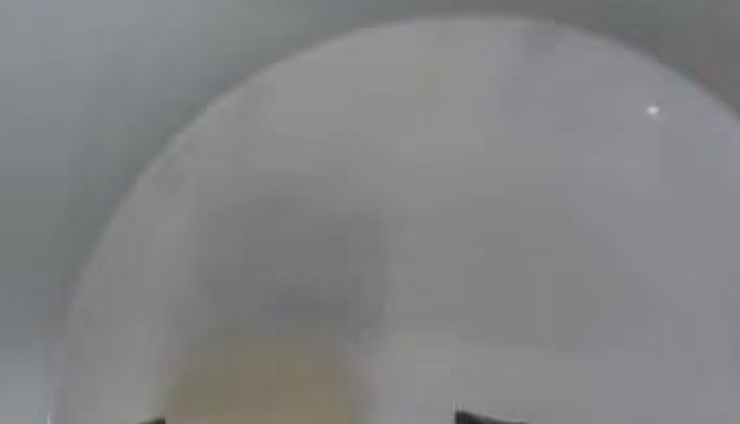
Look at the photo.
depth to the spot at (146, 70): 27.2 centimeters
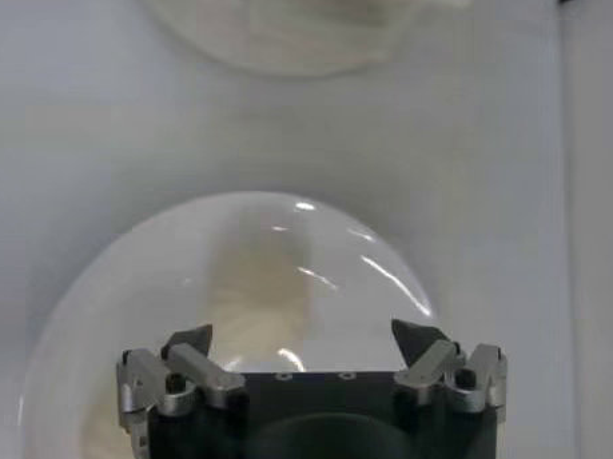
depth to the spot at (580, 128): 43.8 centimeters
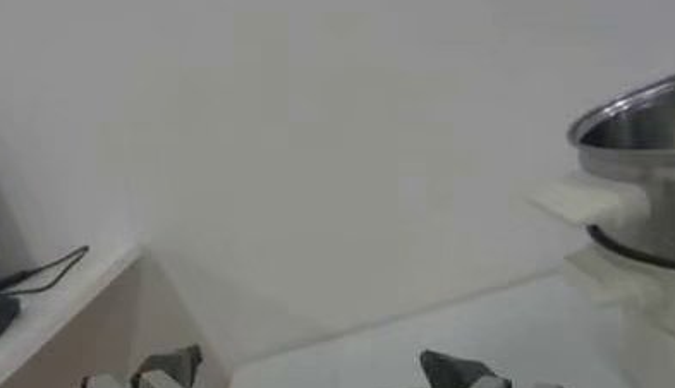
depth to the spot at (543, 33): 66.6 centimeters
